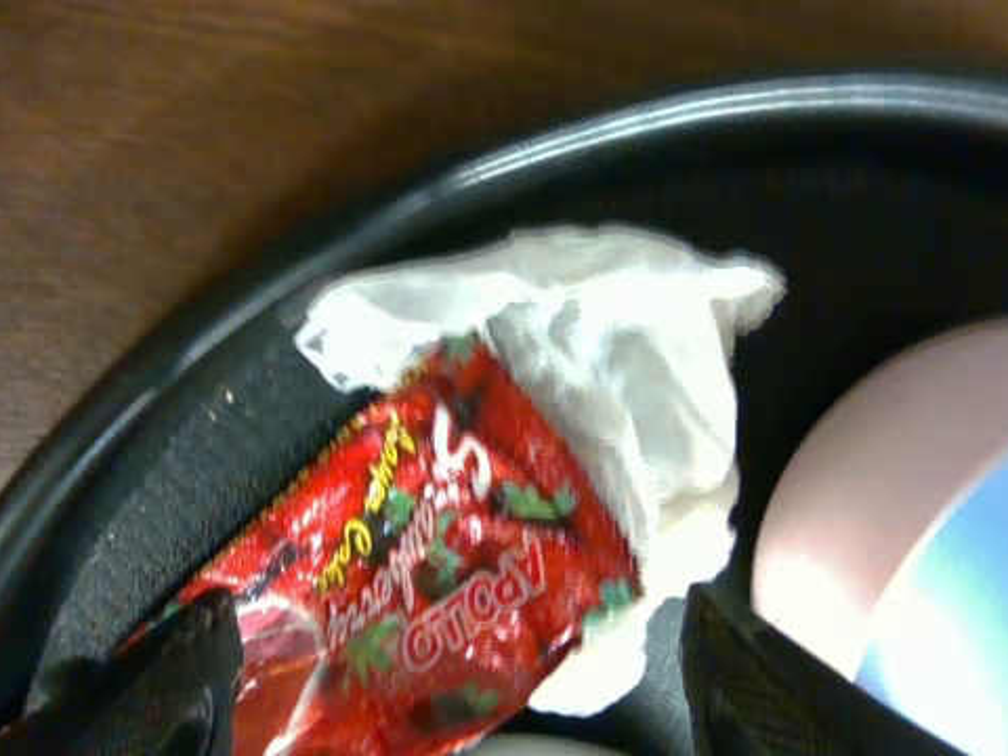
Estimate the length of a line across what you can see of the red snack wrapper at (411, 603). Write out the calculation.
Actual size ≈ 5.5 cm
Edge pixels: (295, 484), (517, 710)
Apparent size = √((517 − 295)² + (710 − 484)²) = 317 px
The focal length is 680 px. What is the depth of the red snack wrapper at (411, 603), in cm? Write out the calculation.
Distance = focal length × actual size ÷ apparent size = 680 × 5.5 ÷ 317 = 11.8 cm
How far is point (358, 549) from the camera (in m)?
0.12
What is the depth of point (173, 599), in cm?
13.6
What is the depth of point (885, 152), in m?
0.12
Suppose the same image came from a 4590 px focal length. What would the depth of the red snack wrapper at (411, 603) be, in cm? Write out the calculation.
Distance = focal length × actual size ÷ apparent size = 4590 × 5.5 ÷ 317 = 79.6 cm
